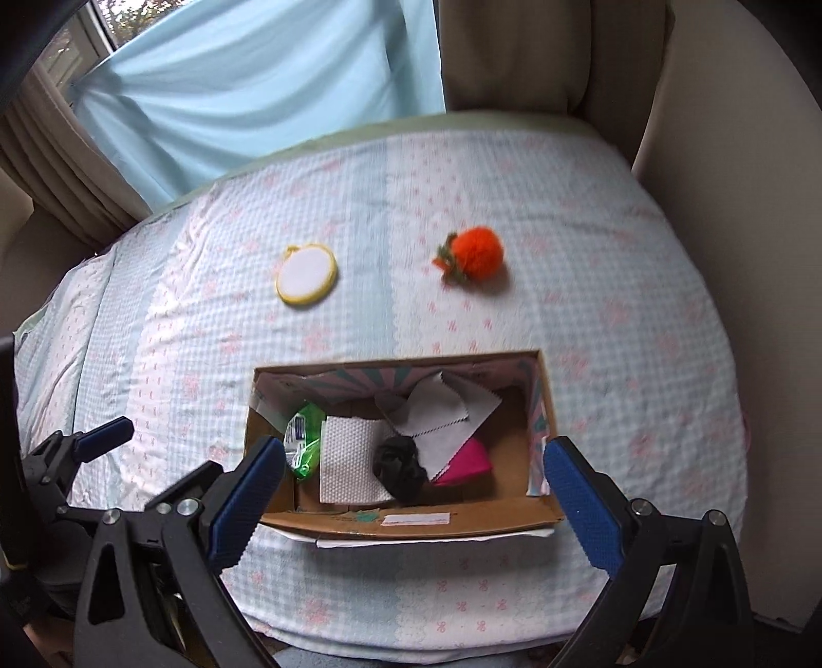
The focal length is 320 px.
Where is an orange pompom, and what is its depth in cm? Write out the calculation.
Position in the image: (472, 256)
Edge pixels: (437, 253), (503, 253)
Size in the image = 503 − 437 = 66 px
Real size ≈ 8.9 cm
Distance from the camera = focal length × real size ÷ size in the image = 320 × 8.9 ÷ 66 = 43.2 cm
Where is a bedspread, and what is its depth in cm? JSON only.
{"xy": [158, 332], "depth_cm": 51.2}
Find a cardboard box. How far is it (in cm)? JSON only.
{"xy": [509, 499], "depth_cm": 31.0}
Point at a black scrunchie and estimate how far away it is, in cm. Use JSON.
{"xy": [395, 465], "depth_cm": 30.9}
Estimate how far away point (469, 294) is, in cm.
43.0
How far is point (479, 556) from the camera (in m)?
0.301
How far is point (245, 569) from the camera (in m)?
0.323
